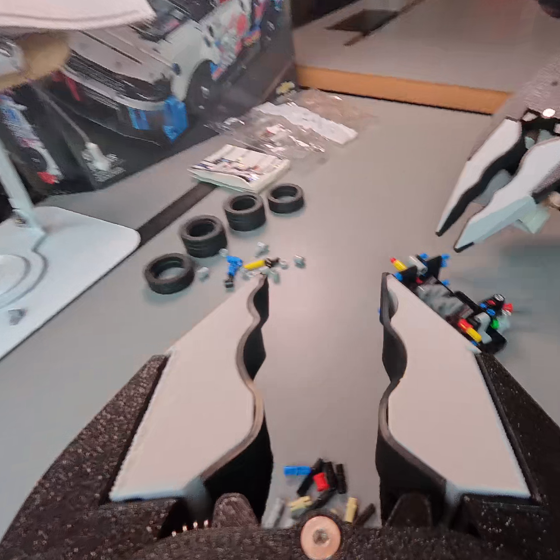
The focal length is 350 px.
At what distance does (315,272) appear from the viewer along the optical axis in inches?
13.00

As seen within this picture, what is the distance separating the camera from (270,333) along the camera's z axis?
28.4 cm

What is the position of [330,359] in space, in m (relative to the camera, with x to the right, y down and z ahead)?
(0.040, 0.061, 0.258)

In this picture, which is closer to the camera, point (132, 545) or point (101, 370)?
point (132, 545)

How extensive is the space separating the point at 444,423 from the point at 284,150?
18.59 inches

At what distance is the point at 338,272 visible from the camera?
326mm

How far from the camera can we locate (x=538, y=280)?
284 mm

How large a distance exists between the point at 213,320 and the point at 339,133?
47.9cm

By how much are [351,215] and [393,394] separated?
331mm

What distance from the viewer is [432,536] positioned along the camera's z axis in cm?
4.5

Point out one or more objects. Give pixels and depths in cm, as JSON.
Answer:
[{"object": "bags", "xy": [299, 121], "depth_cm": 54.3}]

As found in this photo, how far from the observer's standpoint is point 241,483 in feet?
0.225

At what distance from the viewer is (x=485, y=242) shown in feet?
1.077

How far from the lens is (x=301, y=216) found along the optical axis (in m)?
0.398

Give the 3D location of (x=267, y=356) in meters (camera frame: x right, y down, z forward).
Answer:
(-0.008, 0.060, 0.269)

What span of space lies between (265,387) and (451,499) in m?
0.202
